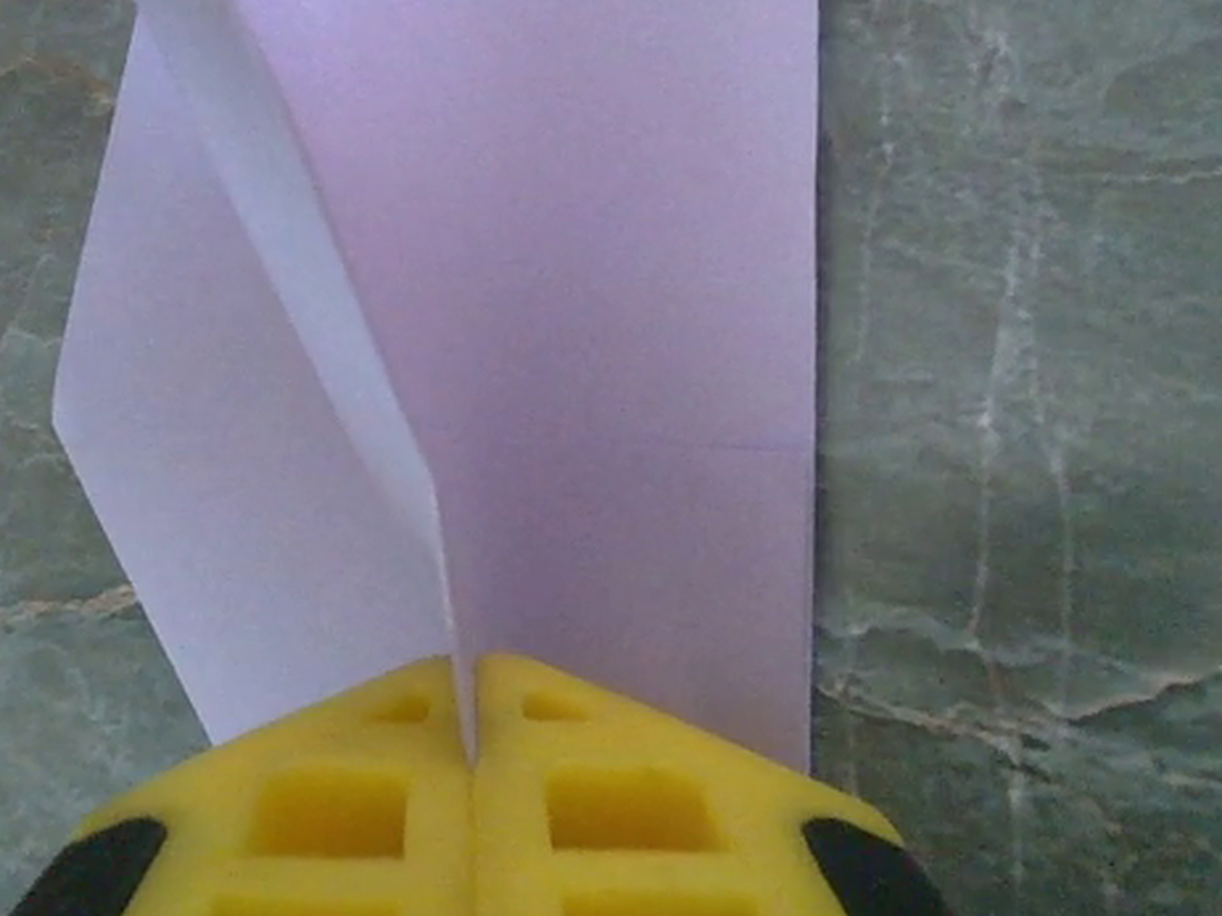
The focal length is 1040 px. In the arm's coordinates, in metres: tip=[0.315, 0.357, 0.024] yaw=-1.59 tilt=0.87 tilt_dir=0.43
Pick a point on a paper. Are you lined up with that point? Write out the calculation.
Paper: pixel (547, 91)
Where the gripper would land if lowered straight down: (513, 703)
Error right in the image ≈ 0.007 m
Error up in the image ≈ 0.062 m
Image right, in the arm's axes = (cos(yaw), sin(yaw)) = (cos(-1.59), sin(-1.59)) = (-0.019, -1.000)
Image up, in the arm's axes = (-sin(yaw), cos(yaw)) = (1.000, -0.019)
Move = error right × image right + error up × image up = 0.007 × (-0.019, -1.000) + 0.062 × (1.000, -0.019) = (0.062, -0.008) m
New position = tip + move = (0.315, 0.357) + (0.062, -0.008) = (0.377, 0.349) m
Length of the move = √(0.062² + (-0.008)²) = 0.063 m
Lined up (within 0.02 m)? 0.063 ≥ 0.02, so no
